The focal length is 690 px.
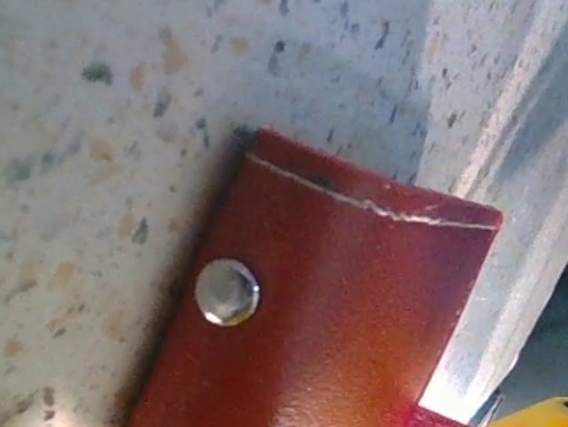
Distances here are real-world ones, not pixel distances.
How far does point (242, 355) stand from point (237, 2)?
3.6 centimetres

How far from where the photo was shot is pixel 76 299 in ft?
0.197

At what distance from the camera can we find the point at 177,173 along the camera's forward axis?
6.5 cm

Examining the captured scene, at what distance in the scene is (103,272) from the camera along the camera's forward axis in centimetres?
6.2

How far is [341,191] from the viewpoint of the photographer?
0.241ft

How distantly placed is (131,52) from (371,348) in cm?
4.9

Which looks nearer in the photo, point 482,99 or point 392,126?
point 392,126

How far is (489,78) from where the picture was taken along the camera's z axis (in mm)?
142

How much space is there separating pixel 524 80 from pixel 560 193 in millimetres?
188

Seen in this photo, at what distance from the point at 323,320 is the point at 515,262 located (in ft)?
0.844

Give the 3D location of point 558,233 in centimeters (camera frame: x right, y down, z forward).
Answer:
(17.1, 1.3, 42.7)

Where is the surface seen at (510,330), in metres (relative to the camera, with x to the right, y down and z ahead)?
(0.152, 0.079, 0.453)

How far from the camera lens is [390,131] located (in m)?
0.108

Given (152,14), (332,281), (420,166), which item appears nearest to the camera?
(152,14)

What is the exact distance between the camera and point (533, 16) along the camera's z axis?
0.493ft

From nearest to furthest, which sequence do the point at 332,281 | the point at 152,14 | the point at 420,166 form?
the point at 152,14, the point at 332,281, the point at 420,166

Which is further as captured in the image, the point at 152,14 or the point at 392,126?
the point at 392,126

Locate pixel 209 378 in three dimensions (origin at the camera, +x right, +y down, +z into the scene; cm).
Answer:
(-0.8, 1.8, 7.4)

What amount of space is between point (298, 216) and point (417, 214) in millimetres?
17

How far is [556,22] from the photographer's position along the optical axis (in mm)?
169

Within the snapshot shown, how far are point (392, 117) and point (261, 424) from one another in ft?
0.170

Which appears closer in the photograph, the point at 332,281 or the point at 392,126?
the point at 332,281

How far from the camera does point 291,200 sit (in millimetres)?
73
